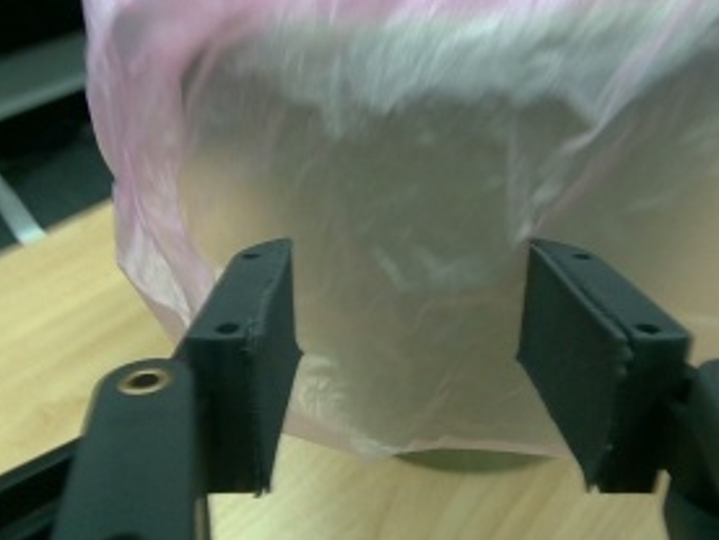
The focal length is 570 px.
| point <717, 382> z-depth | 6.7 cm. |
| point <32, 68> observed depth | 169.6 cm. |
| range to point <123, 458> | 5.8 cm. |
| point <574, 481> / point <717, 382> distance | 19.5 cm. |
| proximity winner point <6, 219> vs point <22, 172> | Point <6, 219>. |
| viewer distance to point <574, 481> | 23.9 cm. |
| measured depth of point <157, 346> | 32.9 cm. |
